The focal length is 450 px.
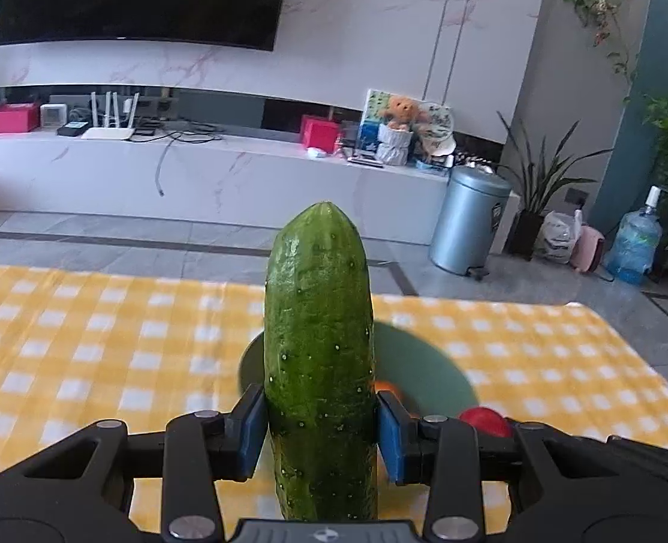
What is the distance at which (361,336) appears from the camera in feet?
0.406

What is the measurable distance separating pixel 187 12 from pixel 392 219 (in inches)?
46.60

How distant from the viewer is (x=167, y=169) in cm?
156.2

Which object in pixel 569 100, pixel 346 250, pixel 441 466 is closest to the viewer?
pixel 441 466

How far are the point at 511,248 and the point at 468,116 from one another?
0.677 meters

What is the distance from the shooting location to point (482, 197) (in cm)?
161.5

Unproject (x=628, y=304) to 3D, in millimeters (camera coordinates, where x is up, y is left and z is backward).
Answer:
(-152, -1514, -1936)

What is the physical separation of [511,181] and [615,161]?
2.557 ft

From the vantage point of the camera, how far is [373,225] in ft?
6.074

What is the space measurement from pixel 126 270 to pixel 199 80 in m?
0.863

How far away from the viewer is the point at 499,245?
2.011 meters

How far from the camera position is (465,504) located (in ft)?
0.213

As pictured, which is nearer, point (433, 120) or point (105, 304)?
point (105, 304)

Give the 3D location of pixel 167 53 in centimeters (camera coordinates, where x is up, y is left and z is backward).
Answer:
(89.1, 66.8, -157.1)

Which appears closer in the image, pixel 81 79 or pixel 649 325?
pixel 81 79

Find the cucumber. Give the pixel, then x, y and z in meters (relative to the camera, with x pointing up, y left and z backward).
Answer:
(319,365), at (-0.025, 0.004, -0.119)

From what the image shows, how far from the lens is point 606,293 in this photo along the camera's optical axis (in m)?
1.984

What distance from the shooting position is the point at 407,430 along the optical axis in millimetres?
104
